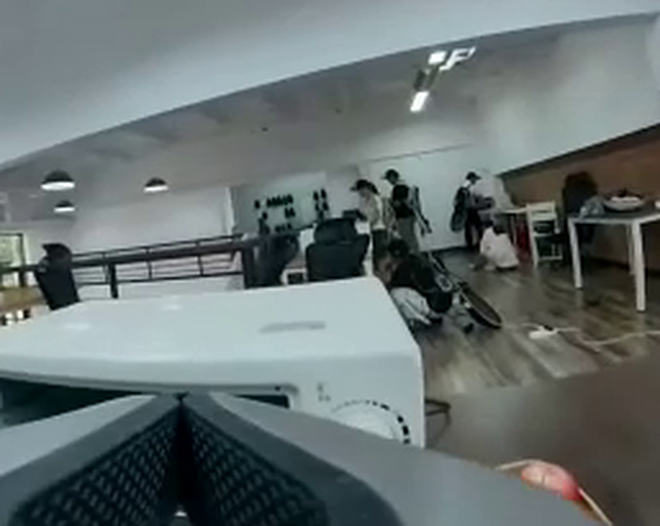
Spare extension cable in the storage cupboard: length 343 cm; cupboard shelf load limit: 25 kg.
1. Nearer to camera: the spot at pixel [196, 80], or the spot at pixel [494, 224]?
the spot at pixel [196, 80]
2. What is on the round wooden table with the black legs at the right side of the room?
That table has white legs and isn't round.
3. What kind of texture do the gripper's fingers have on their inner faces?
They are dark and covered in a grid of small raised bumps.
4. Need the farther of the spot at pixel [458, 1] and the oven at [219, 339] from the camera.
the spot at pixel [458, 1]
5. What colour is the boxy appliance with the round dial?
White
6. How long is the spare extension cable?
343 cm
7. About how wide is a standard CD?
A standard CD is about 12 cm across.
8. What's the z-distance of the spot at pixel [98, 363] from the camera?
about 0.24m
